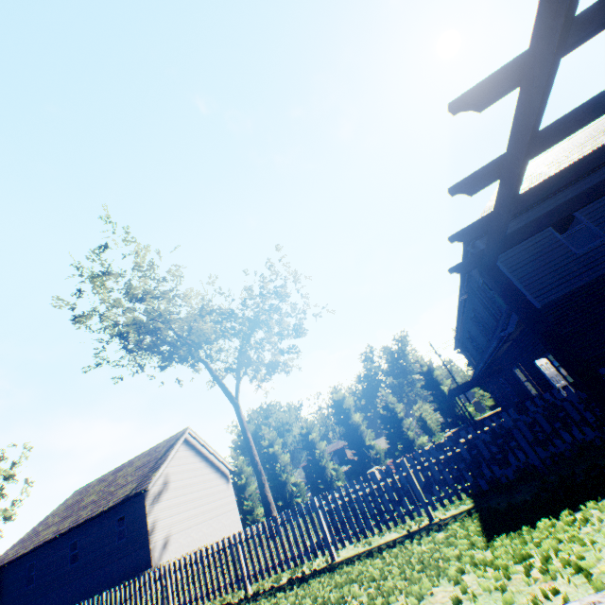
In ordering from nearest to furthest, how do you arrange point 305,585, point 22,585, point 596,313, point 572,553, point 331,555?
point 572,553
point 305,585
point 331,555
point 596,313
point 22,585

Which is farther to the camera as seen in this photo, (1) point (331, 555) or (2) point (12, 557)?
(2) point (12, 557)

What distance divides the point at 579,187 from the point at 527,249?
9.52 feet

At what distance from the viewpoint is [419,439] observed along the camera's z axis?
109 ft

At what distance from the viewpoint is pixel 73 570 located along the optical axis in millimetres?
22594

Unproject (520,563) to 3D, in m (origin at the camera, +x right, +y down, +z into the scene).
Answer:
(2.65, 3.18, 3.68)

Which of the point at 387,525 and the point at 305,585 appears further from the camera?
the point at 387,525

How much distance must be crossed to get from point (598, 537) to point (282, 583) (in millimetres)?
7240

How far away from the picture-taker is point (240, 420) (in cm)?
2109

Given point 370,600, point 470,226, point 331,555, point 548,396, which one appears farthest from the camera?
point 331,555

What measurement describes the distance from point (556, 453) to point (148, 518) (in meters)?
25.4

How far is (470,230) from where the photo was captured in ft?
10.3

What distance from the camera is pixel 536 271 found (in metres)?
10.6

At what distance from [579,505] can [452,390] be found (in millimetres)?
17256

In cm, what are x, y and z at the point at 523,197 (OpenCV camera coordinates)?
(222, -106, 305)

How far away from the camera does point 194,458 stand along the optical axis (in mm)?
28062

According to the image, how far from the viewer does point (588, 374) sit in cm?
296

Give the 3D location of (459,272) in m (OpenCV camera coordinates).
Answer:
(1.99, -0.38, 3.83)

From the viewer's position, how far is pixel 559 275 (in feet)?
33.7

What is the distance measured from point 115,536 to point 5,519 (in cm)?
1855

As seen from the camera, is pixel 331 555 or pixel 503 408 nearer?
pixel 331 555

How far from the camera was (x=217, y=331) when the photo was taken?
2520 cm

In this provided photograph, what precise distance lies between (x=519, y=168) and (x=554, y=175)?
1.30m
